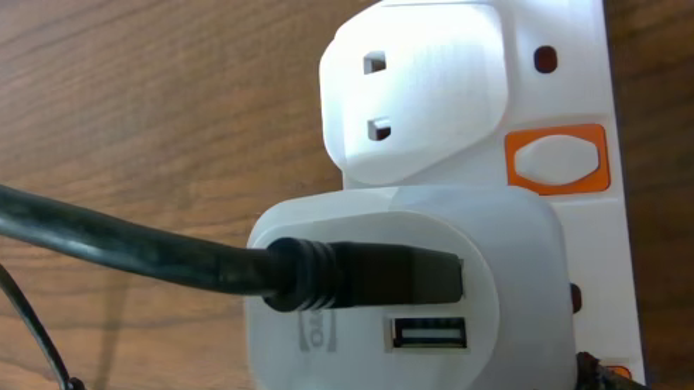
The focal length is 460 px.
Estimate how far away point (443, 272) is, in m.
0.07
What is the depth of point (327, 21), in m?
0.16
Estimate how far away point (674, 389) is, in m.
0.11
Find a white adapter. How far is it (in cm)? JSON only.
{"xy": [461, 365], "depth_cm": 7.8}
